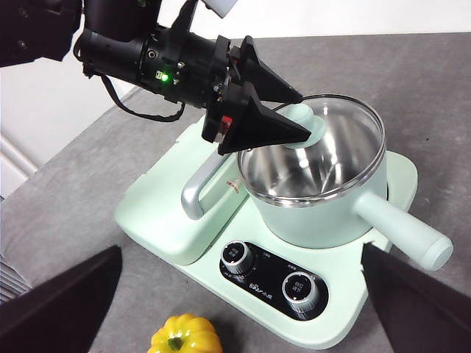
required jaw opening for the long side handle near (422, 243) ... 0.028 meters
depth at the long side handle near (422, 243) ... 0.263 meters
